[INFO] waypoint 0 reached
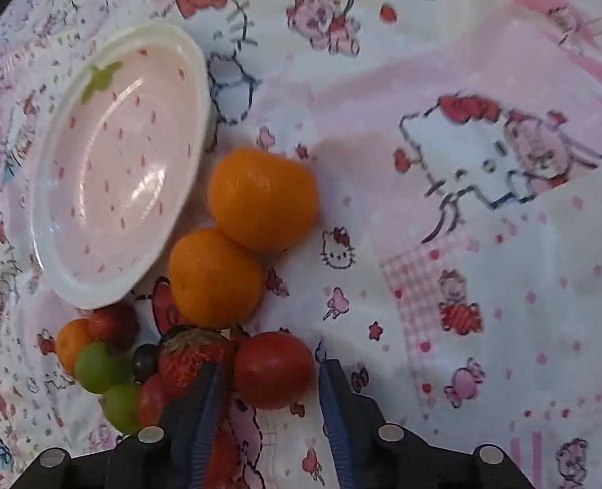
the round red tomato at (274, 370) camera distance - 11.6 cm
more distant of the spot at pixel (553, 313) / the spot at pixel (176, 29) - the spot at pixel (176, 29)
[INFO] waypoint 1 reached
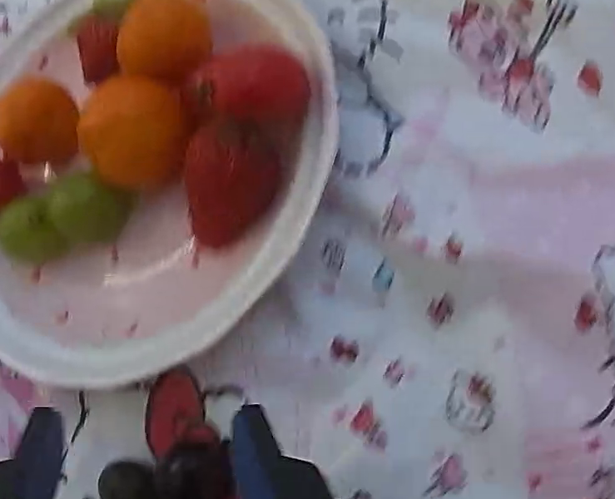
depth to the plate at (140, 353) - 16.7 cm
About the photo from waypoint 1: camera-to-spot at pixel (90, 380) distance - 16.5 cm
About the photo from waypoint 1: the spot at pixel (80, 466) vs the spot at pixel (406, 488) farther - the spot at pixel (80, 466)
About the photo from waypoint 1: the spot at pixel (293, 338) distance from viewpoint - 16.9 cm
